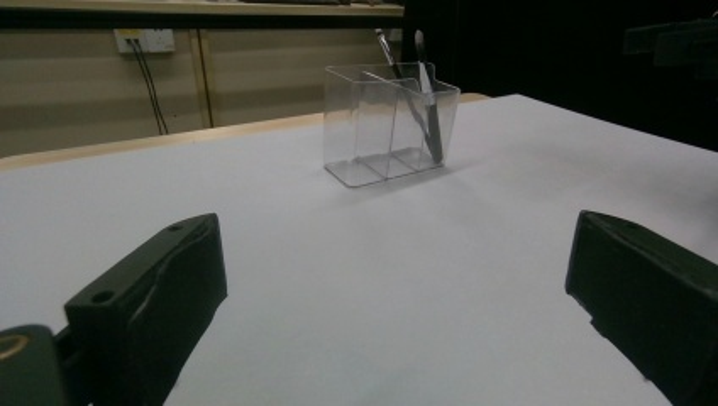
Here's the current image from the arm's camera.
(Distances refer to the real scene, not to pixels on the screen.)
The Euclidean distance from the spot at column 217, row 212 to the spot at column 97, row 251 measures 3.4in.
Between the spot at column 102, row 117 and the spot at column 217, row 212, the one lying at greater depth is the spot at column 102, row 117.
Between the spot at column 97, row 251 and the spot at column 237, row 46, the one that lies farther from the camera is the spot at column 237, row 46.
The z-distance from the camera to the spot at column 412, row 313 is 8.8in.
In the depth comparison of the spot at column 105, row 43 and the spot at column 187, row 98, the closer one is the spot at column 105, row 43.
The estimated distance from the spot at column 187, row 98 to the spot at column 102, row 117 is 11.2in.
